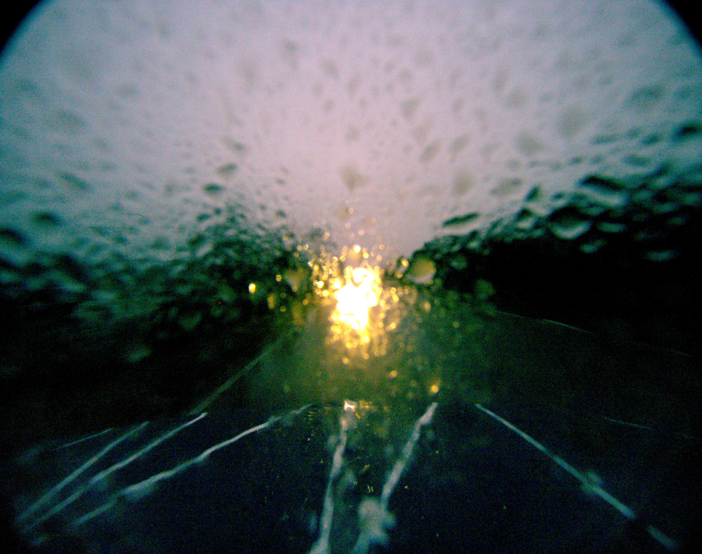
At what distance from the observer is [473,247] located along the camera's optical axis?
24.3 metres

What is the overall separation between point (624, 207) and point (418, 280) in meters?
30.8

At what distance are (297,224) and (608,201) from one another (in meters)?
21.9

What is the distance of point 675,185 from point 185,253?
21.3m

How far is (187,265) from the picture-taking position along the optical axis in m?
13.6

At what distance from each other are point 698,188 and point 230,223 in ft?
70.6

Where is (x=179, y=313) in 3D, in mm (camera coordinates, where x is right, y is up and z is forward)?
(-5936, -1171, 8464)

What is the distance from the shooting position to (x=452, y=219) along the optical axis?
87.0ft

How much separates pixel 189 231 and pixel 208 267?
6.99 feet

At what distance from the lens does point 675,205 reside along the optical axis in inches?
343

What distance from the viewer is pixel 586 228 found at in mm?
11725

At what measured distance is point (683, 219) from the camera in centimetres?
851

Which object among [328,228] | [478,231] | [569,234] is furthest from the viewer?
[328,228]

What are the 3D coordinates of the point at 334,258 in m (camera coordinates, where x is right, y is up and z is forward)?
(-4.68, 5.62, 64.10)

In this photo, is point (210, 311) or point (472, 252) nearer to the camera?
point (210, 311)

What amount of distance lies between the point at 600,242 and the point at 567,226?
6.92 ft

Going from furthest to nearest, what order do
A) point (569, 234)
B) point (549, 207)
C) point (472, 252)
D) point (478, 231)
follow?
1. point (478, 231)
2. point (472, 252)
3. point (549, 207)
4. point (569, 234)

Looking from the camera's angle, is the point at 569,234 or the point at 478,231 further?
the point at 478,231

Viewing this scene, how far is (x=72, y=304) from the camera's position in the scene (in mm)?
19231

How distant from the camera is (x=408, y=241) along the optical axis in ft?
8.47

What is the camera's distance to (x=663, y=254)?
28.6ft

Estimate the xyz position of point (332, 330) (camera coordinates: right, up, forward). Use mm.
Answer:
(-623, -1635, 7868)
